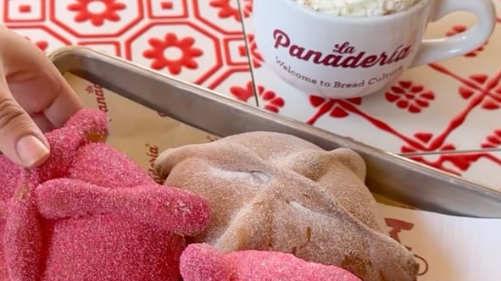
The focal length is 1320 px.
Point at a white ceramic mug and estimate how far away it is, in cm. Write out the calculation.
Pixel: (359, 38)
Opposite edges: (257, 42), (491, 32)
Span in the image = √((491 - 257)² + (42 - 32)²) = 234 px
True span ≈ 13.5 cm
Distance = focal length · true span / span in the image = 1320 · 13.5 / 234 = 76.2 cm
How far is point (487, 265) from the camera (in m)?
0.709
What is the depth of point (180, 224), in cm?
65.5
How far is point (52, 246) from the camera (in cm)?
64.9
